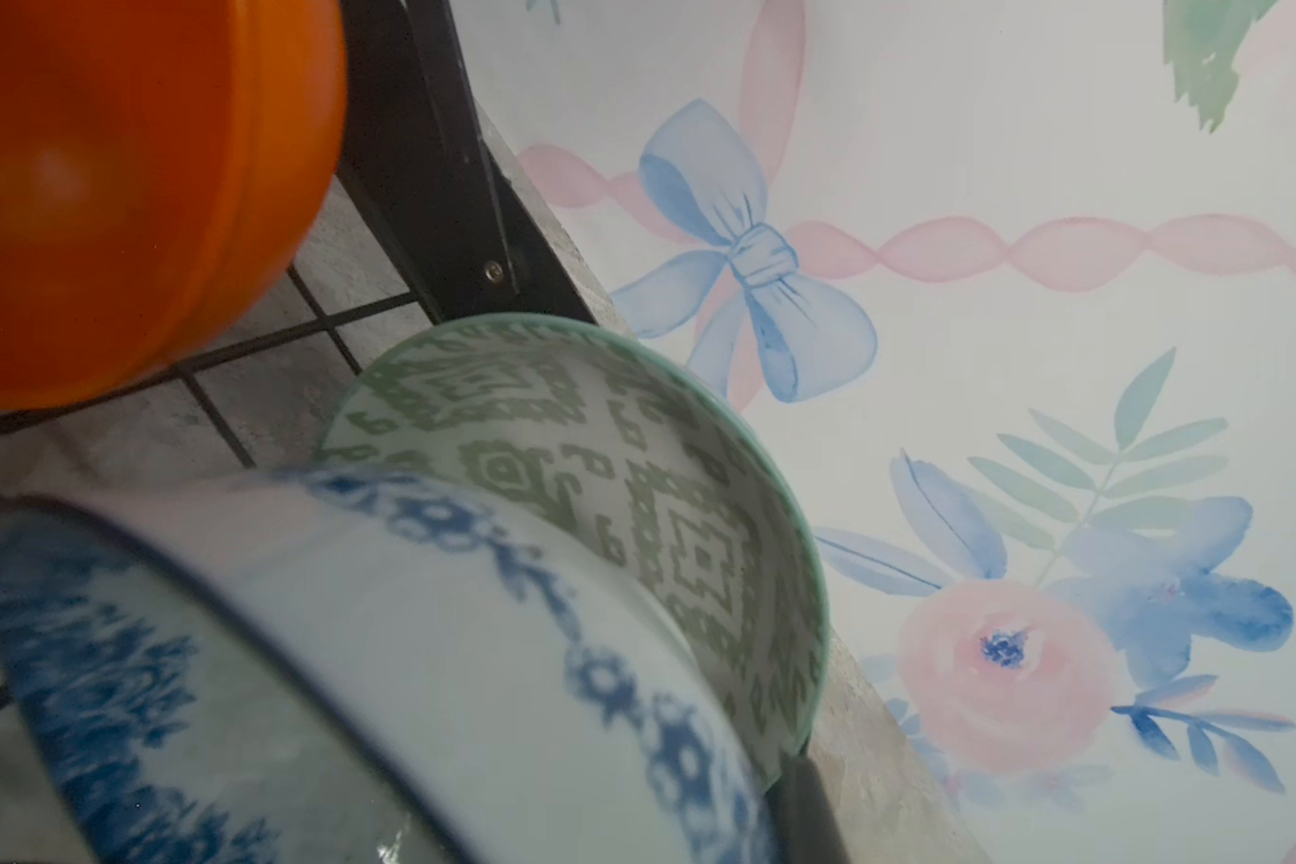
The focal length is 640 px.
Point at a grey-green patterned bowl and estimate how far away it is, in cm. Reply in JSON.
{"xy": [463, 422], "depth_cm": 15.5}
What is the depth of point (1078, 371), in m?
0.296
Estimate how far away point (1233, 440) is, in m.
0.293
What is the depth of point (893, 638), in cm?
38.7
